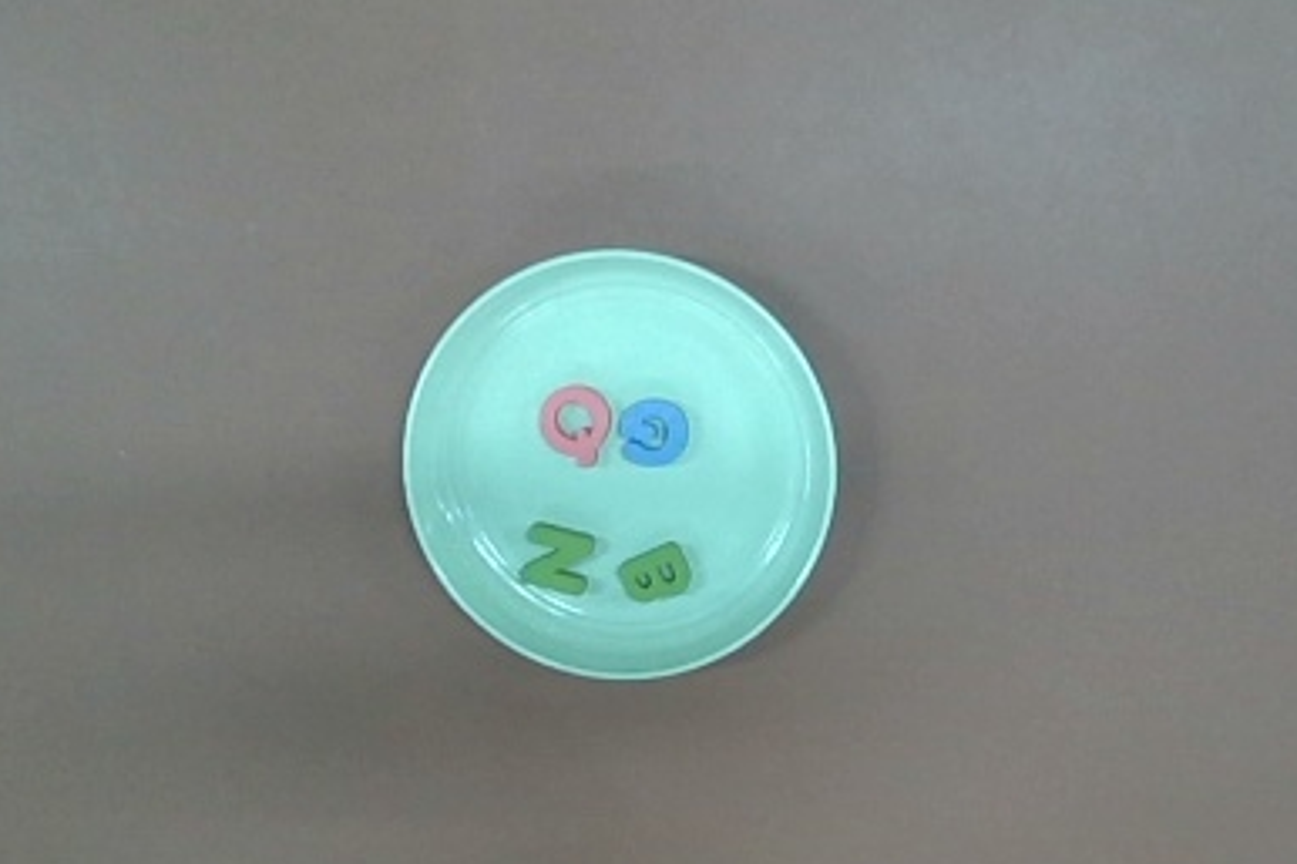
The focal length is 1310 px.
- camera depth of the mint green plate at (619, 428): 61 centimeters
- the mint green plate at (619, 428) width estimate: 20 centimeters
